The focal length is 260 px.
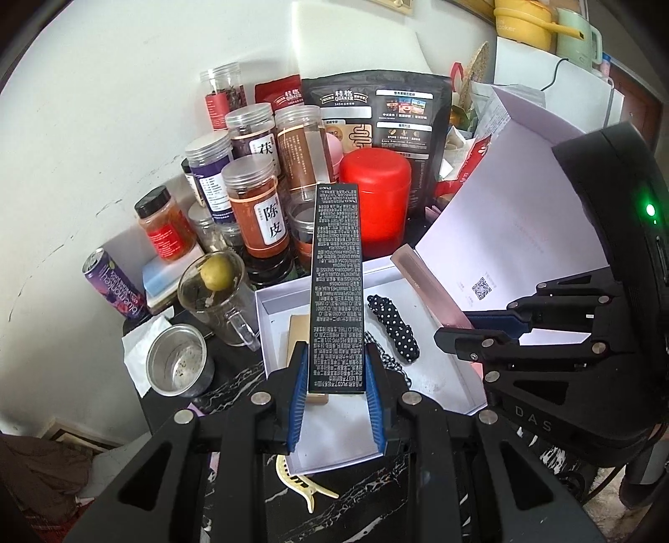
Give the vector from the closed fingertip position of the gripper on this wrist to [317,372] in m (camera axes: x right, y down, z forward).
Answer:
(-0.007, 0.005, -0.023)

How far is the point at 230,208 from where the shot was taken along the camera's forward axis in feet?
0.985

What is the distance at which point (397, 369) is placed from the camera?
285 mm

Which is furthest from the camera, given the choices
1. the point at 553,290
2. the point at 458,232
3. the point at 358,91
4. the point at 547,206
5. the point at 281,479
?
the point at 358,91

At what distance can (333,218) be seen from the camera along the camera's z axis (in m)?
0.135

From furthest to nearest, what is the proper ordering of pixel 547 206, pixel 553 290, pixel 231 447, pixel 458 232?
1. pixel 458 232
2. pixel 547 206
3. pixel 553 290
4. pixel 231 447

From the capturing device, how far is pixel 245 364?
312mm

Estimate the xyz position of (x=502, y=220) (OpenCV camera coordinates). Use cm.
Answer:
(17.7, -6.5, 22.1)

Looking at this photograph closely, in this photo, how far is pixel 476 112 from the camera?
442mm

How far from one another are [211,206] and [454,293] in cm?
31.6

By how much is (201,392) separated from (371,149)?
0.405 meters

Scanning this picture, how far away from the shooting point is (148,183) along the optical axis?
0.297 m

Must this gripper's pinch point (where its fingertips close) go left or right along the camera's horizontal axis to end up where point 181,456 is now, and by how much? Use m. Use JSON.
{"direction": "left", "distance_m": 0.039}

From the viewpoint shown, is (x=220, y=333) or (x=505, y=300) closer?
(x=505, y=300)

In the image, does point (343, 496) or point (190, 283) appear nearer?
point (343, 496)

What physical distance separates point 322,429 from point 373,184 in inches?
11.71

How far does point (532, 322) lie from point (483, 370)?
46 mm

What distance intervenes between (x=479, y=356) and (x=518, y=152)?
23.3 centimetres

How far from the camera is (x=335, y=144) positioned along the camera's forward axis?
34.3cm

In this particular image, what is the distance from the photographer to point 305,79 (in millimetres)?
321

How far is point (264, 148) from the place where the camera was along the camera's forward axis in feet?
0.884

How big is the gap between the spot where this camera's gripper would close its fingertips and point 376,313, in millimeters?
206

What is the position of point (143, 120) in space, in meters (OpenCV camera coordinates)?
(-0.271, -0.231, 0.234)

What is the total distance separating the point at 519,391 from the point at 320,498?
0.248 metres

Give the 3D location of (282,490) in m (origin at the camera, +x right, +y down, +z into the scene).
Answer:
(-0.057, 0.231, 0.212)

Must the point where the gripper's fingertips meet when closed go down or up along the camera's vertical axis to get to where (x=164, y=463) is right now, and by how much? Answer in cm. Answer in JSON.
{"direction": "down", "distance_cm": 1.6}

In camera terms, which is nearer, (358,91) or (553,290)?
(553,290)
